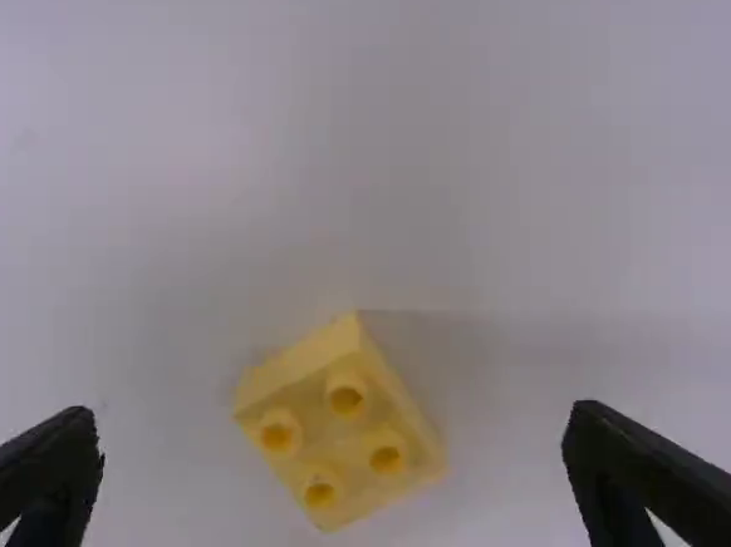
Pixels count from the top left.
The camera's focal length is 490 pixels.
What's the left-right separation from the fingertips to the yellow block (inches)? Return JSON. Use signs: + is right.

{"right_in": 0.1}

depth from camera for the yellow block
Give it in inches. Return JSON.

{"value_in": 3.9}

